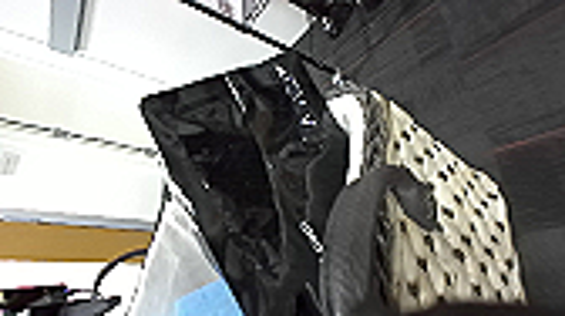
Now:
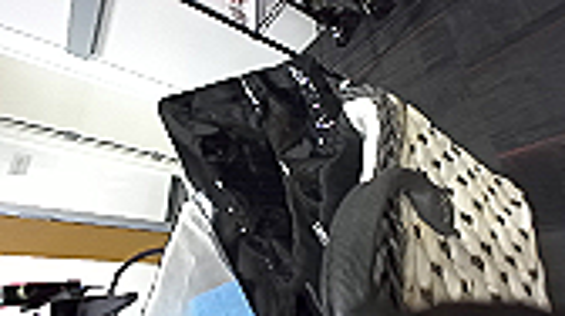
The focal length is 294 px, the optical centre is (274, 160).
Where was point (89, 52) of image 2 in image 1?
[72, 48]
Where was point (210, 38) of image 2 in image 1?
[198, 31]
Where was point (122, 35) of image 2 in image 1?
[107, 29]
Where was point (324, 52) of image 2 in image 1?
[314, 45]
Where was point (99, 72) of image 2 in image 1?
[85, 68]
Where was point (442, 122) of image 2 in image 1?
[436, 116]
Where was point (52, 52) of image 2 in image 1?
[35, 48]
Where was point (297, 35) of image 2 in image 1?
[287, 27]
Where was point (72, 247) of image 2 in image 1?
[59, 249]
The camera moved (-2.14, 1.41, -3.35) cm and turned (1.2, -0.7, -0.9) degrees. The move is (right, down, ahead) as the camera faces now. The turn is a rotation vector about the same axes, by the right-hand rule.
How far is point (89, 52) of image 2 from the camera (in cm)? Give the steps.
In image 1: (72, 48)
Lens distortion: small
With the camera's turn undone = (72, 48) rotated by (-1.2, 0.7, 0.9) degrees = (80, 53)
Shift in x = 80 - 89 = -9 px, too small to triangulate
Depth ≈ 164.9 cm
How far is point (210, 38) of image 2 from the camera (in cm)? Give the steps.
In image 1: (198, 31)
Lens distortion: small
With the camera's turn undone = (198, 31) rotated by (-1.2, 0.7, 0.9) degrees = (204, 38)
Shift in x = 204 - 210 = -6 px, too small to triangulate
Depth ≈ 168.7 cm
